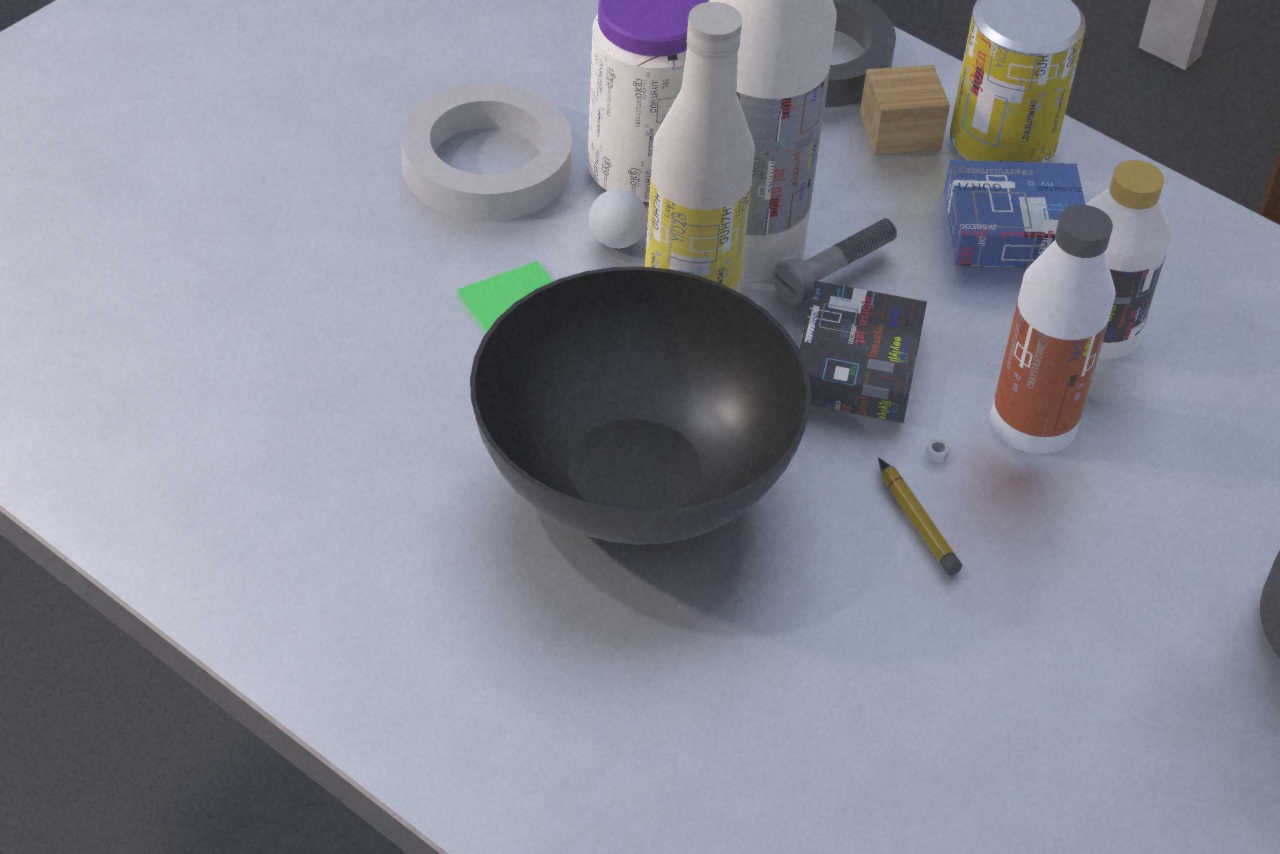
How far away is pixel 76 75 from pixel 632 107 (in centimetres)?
40.8

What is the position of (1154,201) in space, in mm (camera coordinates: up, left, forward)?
(134, -306, 1317)

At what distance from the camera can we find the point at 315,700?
46.84 inches

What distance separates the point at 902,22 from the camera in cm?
290.4

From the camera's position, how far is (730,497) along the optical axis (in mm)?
1201

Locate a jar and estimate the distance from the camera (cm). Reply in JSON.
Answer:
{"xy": [633, 86], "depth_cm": 139.6}

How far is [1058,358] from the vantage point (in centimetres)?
127.5

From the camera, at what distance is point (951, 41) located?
9.453 ft

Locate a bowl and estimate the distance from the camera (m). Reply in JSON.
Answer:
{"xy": [639, 402], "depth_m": 1.339}

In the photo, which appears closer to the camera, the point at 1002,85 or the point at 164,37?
the point at 1002,85

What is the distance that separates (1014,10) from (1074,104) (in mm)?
1394

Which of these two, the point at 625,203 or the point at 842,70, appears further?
the point at 842,70

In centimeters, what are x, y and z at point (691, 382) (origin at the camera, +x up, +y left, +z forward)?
(2.7, -3.1, 133.7)

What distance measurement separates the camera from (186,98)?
4.997 feet

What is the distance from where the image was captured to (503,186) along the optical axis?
1.441 meters

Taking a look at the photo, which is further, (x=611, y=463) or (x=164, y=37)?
(x=164, y=37)

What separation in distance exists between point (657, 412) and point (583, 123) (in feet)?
0.917

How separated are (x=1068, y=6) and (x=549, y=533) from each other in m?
0.509

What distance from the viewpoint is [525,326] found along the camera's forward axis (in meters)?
1.306
